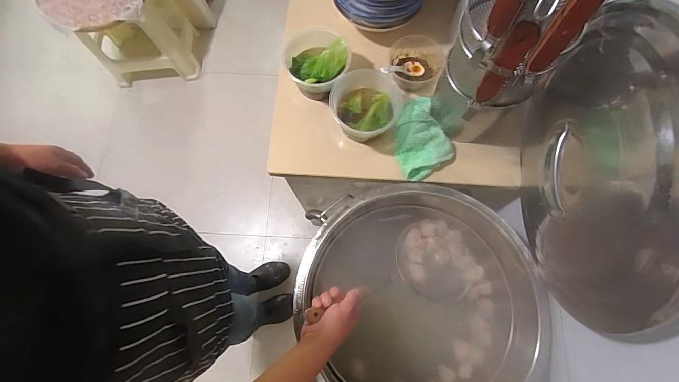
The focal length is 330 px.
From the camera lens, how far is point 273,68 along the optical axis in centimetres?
156.0

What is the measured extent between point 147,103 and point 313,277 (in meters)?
1.417

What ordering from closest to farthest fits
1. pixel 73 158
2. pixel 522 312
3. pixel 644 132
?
pixel 644 132
pixel 73 158
pixel 522 312

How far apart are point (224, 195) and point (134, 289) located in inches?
45.15

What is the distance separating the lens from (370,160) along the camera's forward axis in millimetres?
669

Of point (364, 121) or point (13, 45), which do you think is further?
point (13, 45)

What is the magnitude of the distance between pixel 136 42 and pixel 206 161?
64.5 centimetres

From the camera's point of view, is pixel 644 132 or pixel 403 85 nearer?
pixel 644 132

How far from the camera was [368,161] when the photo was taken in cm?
66.9

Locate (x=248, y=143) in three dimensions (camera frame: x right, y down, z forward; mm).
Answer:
(-438, -229, 1558)

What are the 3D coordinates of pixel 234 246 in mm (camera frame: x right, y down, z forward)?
(-445, 234, 1380)

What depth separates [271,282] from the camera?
1288 millimetres

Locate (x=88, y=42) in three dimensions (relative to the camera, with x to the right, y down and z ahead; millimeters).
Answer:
(-944, -559, 1222)

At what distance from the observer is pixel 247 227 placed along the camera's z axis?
4.628ft

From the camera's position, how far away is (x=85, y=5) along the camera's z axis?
112.5cm

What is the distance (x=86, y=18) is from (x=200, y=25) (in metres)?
0.472

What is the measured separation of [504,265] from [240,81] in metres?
1.355

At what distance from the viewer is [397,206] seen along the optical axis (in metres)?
0.693

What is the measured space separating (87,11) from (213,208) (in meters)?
0.831

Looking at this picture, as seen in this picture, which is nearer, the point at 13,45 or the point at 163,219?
the point at 163,219

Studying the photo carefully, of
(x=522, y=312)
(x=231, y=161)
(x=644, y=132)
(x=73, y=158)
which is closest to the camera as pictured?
(x=644, y=132)

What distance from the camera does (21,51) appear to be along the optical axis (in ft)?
5.402

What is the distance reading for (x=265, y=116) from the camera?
5.091ft
